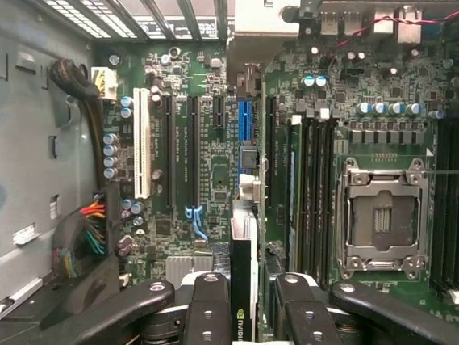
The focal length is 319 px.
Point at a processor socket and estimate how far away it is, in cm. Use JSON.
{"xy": [380, 216], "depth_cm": 26.2}
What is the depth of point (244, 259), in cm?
12.0
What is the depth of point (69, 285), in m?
0.187
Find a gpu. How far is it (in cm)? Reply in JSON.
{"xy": [243, 321], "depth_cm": 11.7}
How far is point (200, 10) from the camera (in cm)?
19.3
